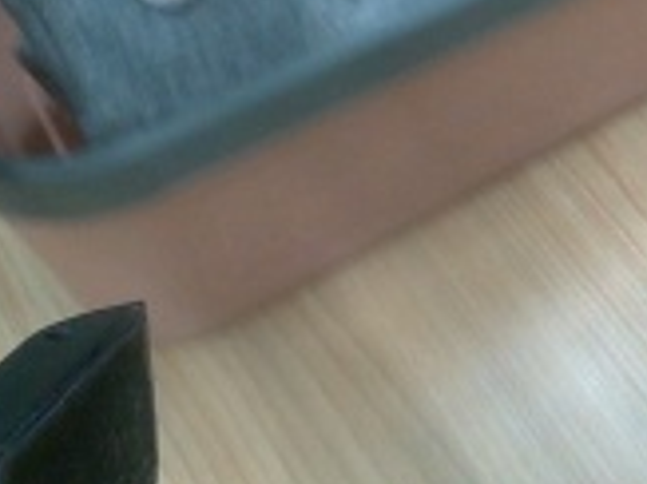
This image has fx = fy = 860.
Would you say point (267, 121) or point (256, 13) is farther from the camera?
Point (256, 13).
If you measured straight from point (371, 113) to point (49, 208) with a ruler, what would you get? No need to be exact.
About 7 cm.
How much farther from the camera is point (303, 216) than point (49, 208)? No need to be exact.
About 4 cm.
Under 30 cm from the camera, point (371, 113)?
Yes.
What is the depth value of point (33, 41)? No need to be exact.
About 25 cm.
How far away does point (569, 81) sit from the point where this was shot? No need to be exact.
About 24 cm.
